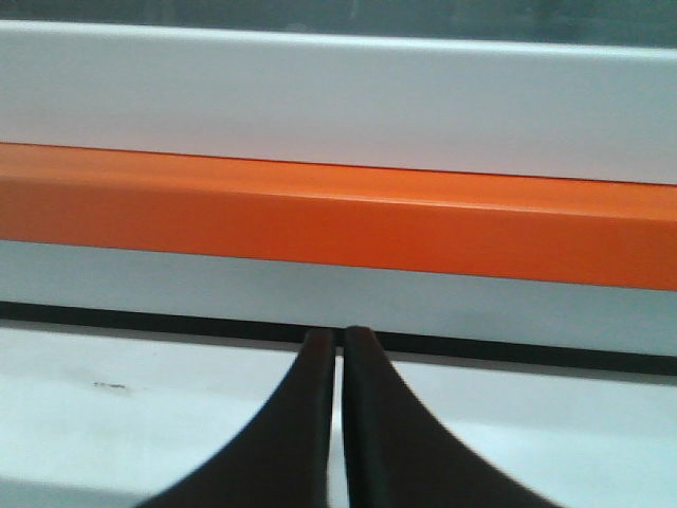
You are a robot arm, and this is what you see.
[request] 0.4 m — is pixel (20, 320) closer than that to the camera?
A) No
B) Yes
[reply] B
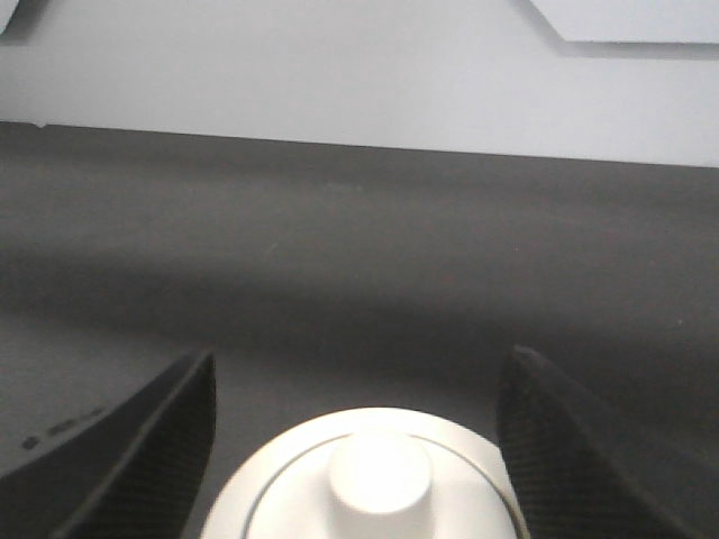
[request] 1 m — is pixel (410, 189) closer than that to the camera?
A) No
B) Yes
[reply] B
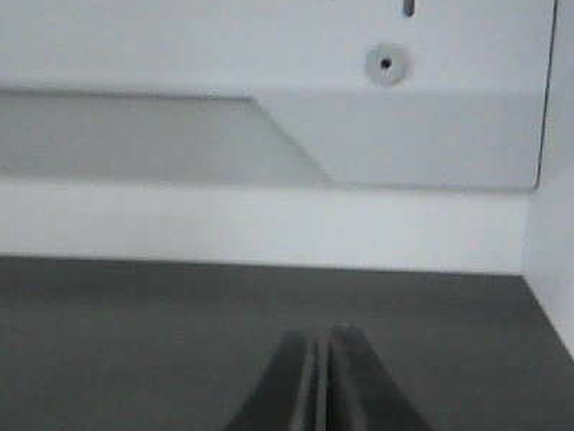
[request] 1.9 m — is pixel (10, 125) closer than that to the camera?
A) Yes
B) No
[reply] A
